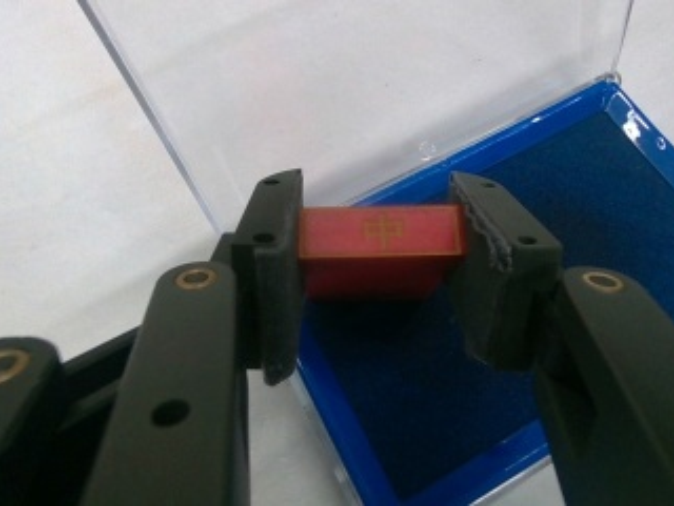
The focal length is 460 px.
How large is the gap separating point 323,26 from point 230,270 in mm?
138

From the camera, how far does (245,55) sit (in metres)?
0.177

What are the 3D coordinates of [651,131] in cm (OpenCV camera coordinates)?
(9.9, -3.8, 14.1)

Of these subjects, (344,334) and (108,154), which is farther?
(108,154)

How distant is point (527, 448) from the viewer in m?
0.111

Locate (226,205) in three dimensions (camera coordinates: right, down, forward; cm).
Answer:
(-3.7, -1.6, 15.5)

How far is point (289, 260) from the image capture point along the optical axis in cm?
8.5

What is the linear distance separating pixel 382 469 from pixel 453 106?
0.124 m

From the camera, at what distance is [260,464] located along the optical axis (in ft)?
0.412

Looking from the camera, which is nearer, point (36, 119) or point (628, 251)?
point (628, 251)

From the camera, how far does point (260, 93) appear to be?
0.171m

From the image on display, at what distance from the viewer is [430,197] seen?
0.445 ft

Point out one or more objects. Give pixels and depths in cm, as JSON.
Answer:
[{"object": "blue-lined case", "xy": [639, 224], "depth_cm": 13.1}, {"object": "red block", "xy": [382, 251], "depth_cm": 9.8}]

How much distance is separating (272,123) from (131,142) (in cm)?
5.1

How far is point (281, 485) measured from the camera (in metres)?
0.124

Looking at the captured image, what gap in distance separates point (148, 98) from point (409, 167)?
101 millimetres

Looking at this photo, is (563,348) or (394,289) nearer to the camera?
(563,348)

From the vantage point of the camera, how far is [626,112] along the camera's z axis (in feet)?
0.470
